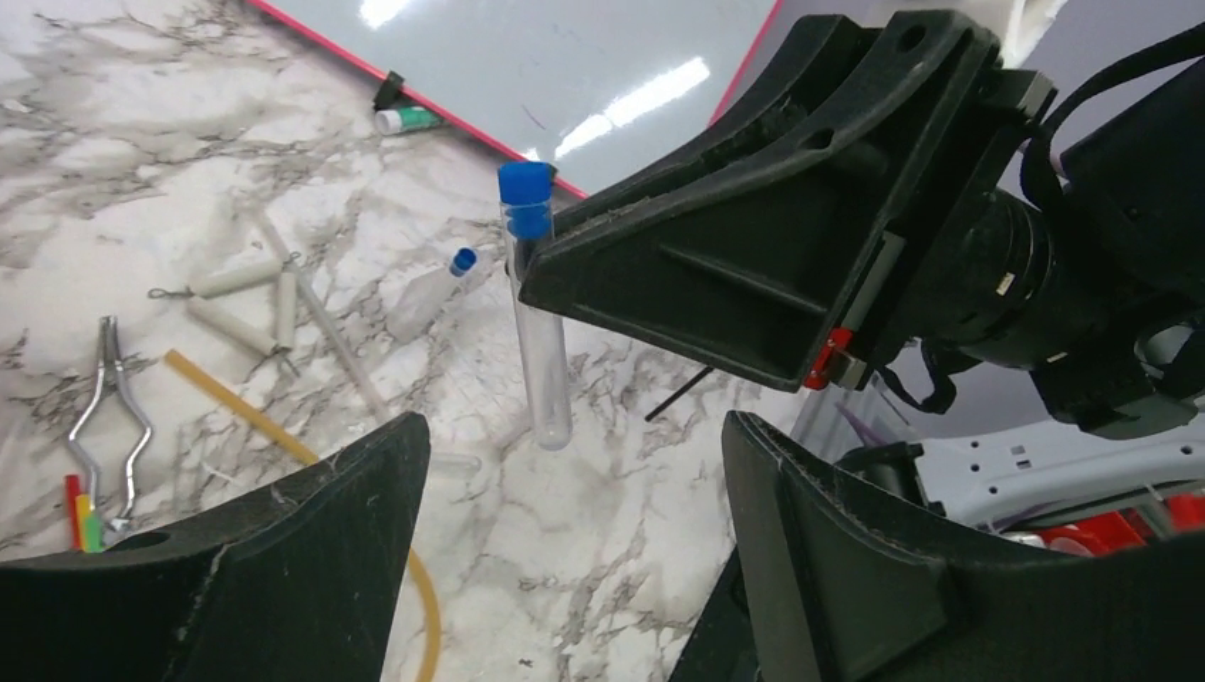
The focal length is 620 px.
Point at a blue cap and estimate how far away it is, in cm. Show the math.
Location: (525, 176)
Endpoints: (525, 161), (525, 237)
Span in pixels = 237 - 161 = 76 px
Real span: about 1.8 cm
Distance = focal length * real span / span in pixels = 620 * 1.8 / 76 = 14.7 cm
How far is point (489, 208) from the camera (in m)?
0.555
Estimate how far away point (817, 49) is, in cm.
17.4
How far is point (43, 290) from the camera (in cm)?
33.5
